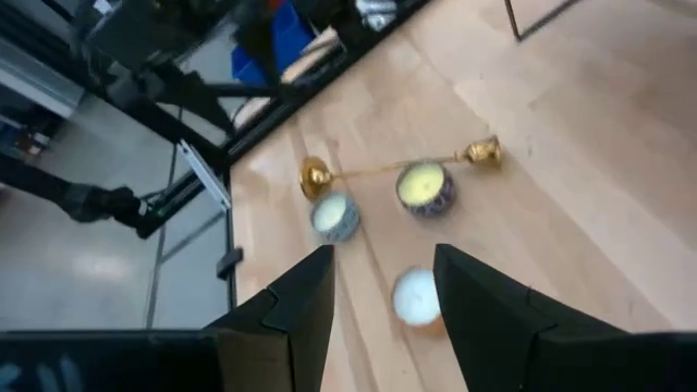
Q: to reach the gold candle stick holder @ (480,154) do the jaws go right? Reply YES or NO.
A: YES.
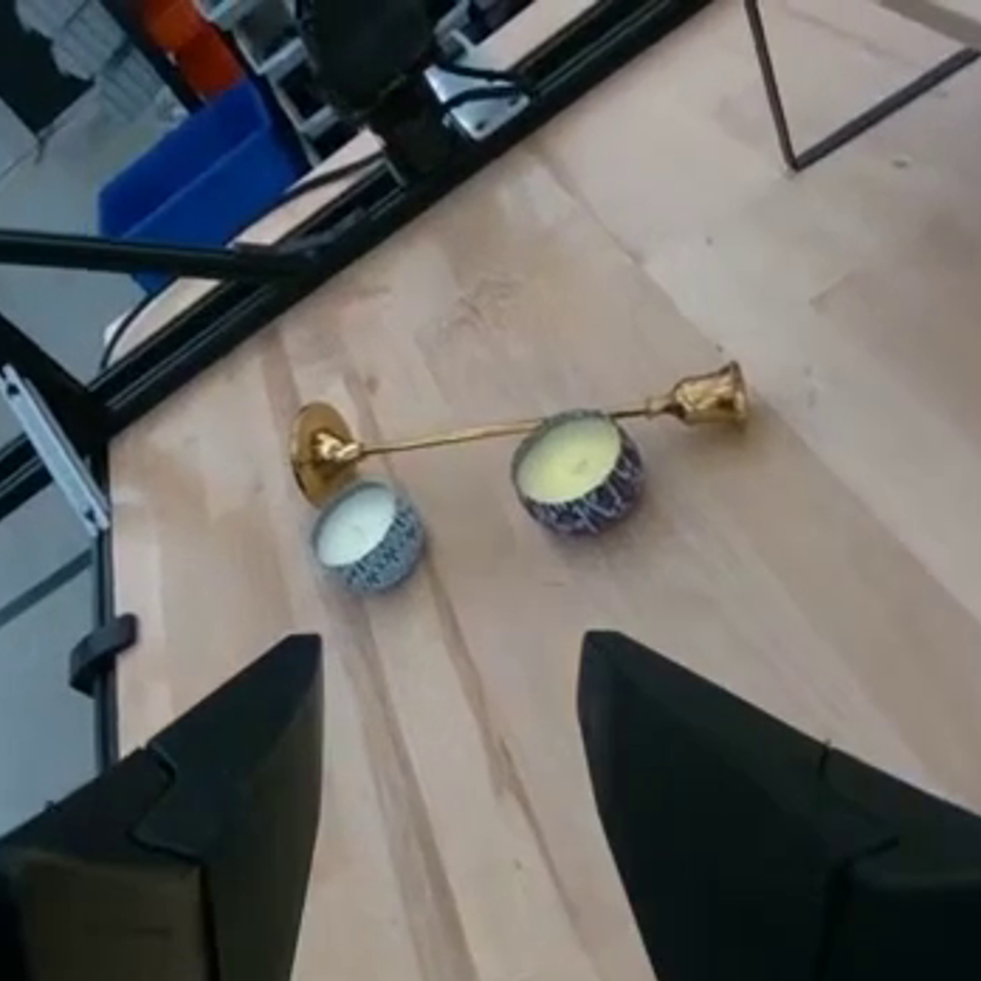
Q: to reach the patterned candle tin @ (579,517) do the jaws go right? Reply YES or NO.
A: YES.
